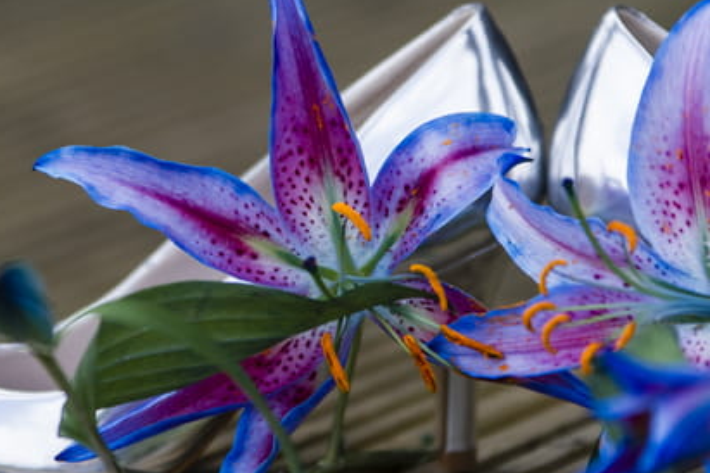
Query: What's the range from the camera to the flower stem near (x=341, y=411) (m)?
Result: It's roughly 0.583 m from the lens.
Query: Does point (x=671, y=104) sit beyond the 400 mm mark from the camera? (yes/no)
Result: Yes
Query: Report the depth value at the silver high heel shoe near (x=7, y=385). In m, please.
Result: Roughly 0.672 m.
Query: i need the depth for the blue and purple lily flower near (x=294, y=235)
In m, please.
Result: Depth: 0.552 m.
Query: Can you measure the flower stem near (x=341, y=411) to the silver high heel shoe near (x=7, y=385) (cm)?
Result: Just about 13.0 cm.
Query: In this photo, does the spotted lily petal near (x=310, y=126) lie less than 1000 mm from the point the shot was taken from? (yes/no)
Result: Yes
